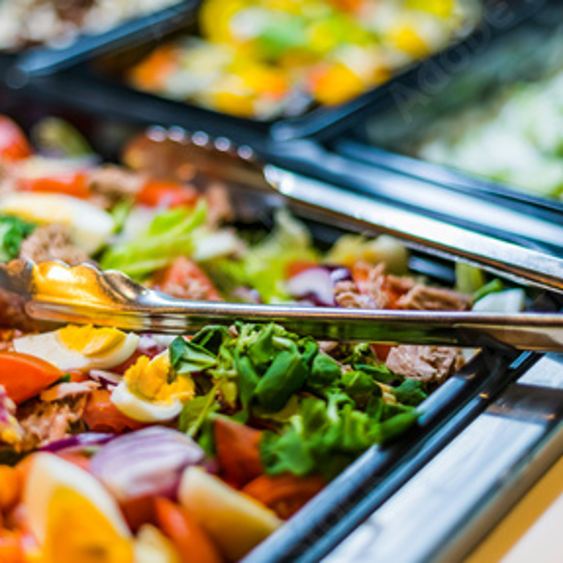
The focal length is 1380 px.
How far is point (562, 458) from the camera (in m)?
0.553
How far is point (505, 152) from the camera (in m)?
0.845
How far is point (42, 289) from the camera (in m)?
0.597
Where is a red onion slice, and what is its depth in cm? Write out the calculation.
Location: (146, 461)
Endpoints: (93, 473), (203, 450)
Span in the image = sqrt((203 - 93)^2 + (473 - 450)^2) = 112 px
True span ≈ 4.2 cm
Distance = focal length * true span / span in the image = 1380 * 4.2 / 112 = 51.8 cm
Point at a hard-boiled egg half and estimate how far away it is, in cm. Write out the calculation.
Location: (81, 348)
Endpoints: (14, 346), (138, 346)
Span in the image = 138 - 14 = 124 px
True span ≈ 5.2 cm
Distance = focal length * true span / span in the image = 1380 * 5.2 / 124 = 57.9 cm
